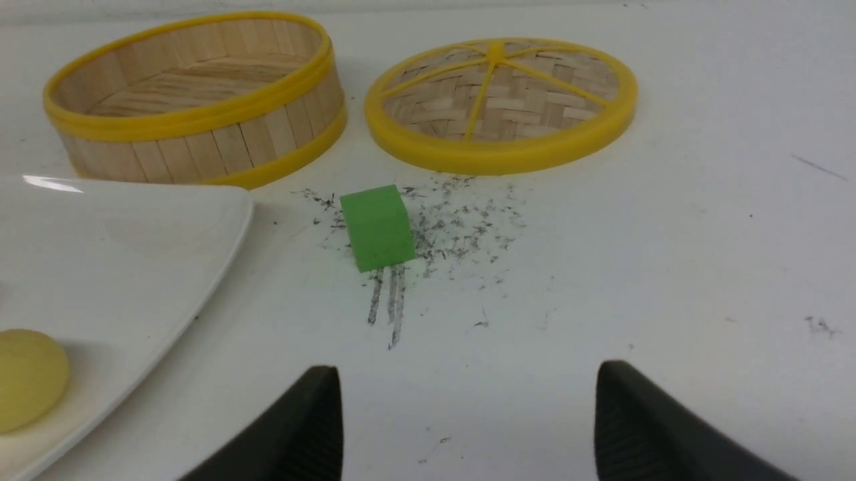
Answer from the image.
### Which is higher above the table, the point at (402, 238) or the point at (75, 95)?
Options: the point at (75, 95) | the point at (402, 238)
the point at (75, 95)

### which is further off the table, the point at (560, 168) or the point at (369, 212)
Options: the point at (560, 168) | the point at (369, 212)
the point at (369, 212)

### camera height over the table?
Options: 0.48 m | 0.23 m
0.23 m

